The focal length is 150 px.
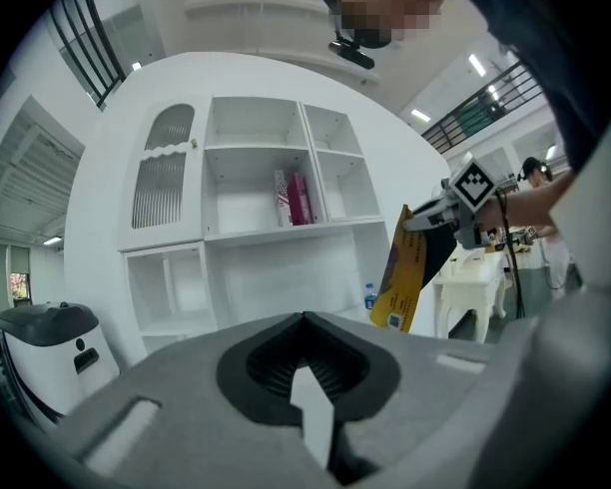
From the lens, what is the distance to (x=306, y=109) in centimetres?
58.9

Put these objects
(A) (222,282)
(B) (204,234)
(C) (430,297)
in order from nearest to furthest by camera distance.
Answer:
(B) (204,234) → (A) (222,282) → (C) (430,297)

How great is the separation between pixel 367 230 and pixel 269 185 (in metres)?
0.542

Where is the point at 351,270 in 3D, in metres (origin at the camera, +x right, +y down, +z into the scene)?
(0.264, 0.151, 0.831)

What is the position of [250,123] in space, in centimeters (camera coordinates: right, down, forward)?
(-28.4, -62.6, 62.0)

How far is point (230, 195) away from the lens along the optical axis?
63.9 centimetres

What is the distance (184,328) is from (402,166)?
1652 millimetres

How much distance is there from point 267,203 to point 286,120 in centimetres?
46.6

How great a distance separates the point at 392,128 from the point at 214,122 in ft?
5.030

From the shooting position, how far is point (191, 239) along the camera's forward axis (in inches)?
13.96

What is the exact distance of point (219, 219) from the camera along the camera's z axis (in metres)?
0.614

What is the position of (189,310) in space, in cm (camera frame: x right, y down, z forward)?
(-52.1, 30.2, 54.6)

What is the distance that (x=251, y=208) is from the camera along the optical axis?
0.665m

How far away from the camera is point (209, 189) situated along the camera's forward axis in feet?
1.547

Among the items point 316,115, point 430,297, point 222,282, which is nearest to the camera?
point 222,282

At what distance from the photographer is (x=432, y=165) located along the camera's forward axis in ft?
4.195

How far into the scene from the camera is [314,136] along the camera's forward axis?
795mm

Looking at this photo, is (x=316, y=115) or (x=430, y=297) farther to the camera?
(x=430, y=297)

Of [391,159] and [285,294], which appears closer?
[285,294]

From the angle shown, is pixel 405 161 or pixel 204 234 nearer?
pixel 204 234

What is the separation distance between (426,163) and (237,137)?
1.781m

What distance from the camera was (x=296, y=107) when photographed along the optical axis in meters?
0.560

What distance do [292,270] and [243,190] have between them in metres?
0.459
